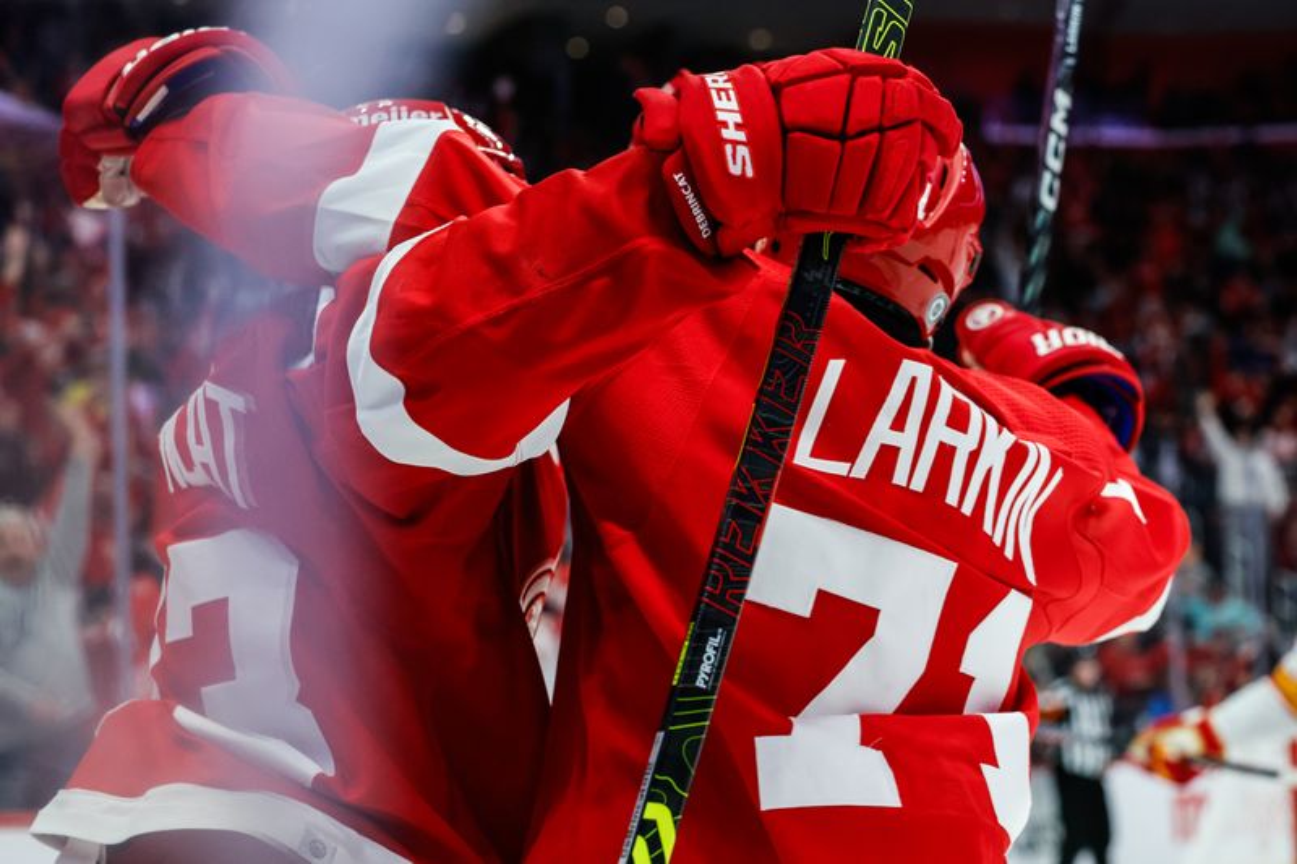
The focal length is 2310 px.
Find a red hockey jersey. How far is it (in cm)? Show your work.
Pixel: (840, 553)
Edges: (367, 268), (1028, 715)
Span in pixels = √((1028 - 367)² + (715 - 268)²) = 798 px
Actual span ≈ 70.1 cm
Depth = focal length × actual span / span in pixels = 2310 × 70.1 / 798 = 202.9 cm
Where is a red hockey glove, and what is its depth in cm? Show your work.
Pixel: (800, 149)
Edges: (637, 143), (958, 140)
Span in pixels = √((958 - 637)² + (143 - 140)²) = 321 px
Actual span ≈ 23.6 cm
Depth = focal length × actual span / span in pixels = 2310 × 23.6 / 321 = 169.8 cm
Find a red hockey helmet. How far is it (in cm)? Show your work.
Pixel: (931, 250)
Edges: (895, 302), (980, 175)
Span in pixels = √((980 - 895)² + (302 - 175)²) = 153 px
Actual span ≈ 14.2 cm
Depth = focal length × actual span / span in pixels = 2310 × 14.2 / 153 = 214.4 cm
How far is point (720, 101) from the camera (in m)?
1.700
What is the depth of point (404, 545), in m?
1.977
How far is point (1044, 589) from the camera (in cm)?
218.7
